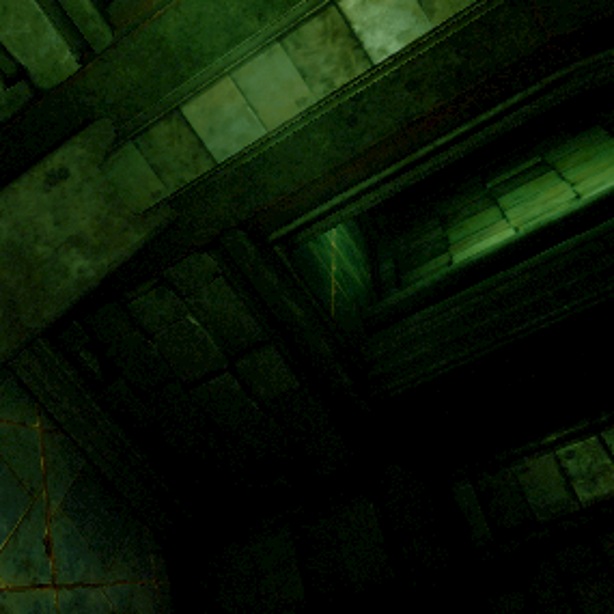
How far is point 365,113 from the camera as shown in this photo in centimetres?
470

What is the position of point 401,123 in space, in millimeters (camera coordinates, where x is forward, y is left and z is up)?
(4733, -639, 1279)

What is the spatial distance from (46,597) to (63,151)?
318cm

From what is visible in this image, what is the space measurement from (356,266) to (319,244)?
1.09m

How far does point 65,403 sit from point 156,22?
10.8 feet

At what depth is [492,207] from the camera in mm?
8282

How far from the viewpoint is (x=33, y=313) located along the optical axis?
4.63 meters

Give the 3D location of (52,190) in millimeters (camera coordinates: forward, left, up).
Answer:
(4608, 1790, 823)

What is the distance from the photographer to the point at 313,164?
4.90 m

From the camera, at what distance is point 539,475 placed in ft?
18.8

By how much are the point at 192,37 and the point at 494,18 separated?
1.97m

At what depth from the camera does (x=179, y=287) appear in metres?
5.60

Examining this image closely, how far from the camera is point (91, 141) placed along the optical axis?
186 inches

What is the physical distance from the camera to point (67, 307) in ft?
15.6

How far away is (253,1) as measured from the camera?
4.34 m

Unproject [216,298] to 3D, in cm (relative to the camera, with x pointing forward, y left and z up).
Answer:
(567, 76, 9)
